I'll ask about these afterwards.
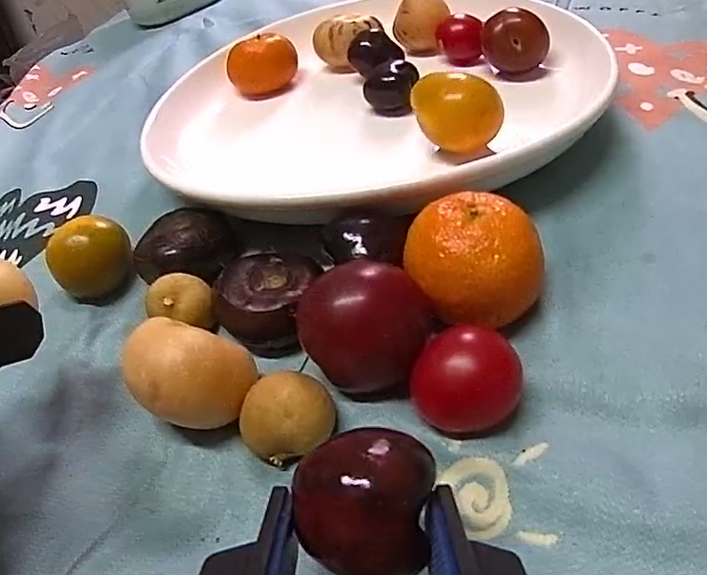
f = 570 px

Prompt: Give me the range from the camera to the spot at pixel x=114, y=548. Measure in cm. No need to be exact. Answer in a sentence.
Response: It's about 15cm away.

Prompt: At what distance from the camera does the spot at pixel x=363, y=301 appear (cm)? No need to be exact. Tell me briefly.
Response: Close to 16cm.

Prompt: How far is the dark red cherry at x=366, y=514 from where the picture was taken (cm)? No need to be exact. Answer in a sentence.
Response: Its depth is about 10cm.

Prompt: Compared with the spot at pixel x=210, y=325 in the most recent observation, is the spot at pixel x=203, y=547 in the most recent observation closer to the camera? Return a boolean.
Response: true

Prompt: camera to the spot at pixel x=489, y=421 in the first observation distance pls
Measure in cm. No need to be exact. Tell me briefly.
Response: Around 15cm.

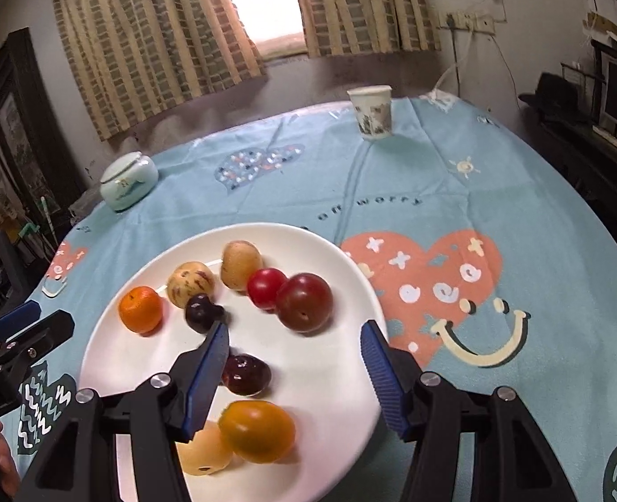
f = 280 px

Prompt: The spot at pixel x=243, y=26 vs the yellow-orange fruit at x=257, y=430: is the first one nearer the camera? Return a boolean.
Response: false

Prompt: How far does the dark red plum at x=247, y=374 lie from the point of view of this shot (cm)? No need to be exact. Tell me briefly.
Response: About 15cm from the camera.

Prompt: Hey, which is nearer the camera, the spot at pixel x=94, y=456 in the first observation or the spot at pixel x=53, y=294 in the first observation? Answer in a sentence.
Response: That would be the spot at pixel x=94, y=456 in the first observation.

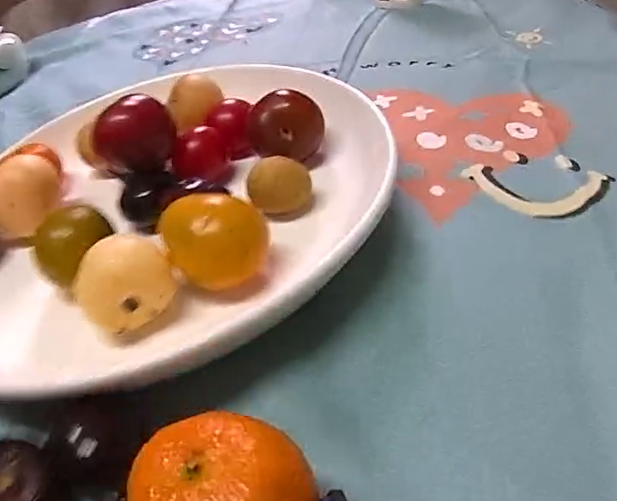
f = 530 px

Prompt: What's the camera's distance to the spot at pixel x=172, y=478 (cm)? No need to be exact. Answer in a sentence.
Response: The camera is 10cm from the spot at pixel x=172, y=478.

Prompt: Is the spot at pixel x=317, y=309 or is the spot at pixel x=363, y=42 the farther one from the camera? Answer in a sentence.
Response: The spot at pixel x=363, y=42 is the more distant one.

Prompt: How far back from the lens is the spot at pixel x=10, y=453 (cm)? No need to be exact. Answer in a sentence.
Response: I'd say 15cm.

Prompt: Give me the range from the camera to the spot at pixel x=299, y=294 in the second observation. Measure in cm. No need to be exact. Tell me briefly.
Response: 17cm or so.

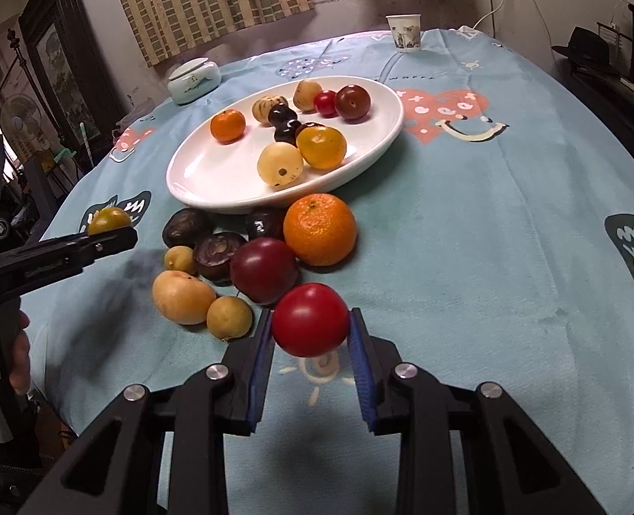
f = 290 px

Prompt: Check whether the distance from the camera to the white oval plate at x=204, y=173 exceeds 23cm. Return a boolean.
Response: true

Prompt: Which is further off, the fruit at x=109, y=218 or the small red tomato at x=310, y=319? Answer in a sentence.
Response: My answer is the fruit.

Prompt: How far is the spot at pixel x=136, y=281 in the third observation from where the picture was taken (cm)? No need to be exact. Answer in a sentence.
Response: I'd estimate 18cm.

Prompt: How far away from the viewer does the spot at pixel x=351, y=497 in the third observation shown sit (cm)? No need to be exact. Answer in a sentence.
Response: Its depth is about 14cm.

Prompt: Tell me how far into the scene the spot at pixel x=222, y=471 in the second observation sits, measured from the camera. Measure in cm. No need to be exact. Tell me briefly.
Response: Estimated at 13cm.

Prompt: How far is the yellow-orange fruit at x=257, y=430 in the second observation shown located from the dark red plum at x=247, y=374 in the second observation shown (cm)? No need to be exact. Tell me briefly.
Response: Roughly 4cm.

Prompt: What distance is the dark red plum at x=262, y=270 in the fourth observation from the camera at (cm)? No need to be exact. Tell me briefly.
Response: About 16cm from the camera.

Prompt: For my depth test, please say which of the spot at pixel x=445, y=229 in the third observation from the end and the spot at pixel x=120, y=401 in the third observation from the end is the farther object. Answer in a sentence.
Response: The spot at pixel x=445, y=229 in the third observation from the end is deeper.

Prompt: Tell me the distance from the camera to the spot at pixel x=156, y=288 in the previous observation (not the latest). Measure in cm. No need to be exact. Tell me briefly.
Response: Around 19cm.

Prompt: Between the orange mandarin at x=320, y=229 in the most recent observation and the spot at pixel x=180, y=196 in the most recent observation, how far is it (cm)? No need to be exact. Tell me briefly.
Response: 14cm or so.

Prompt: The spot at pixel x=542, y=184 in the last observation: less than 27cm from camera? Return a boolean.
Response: true

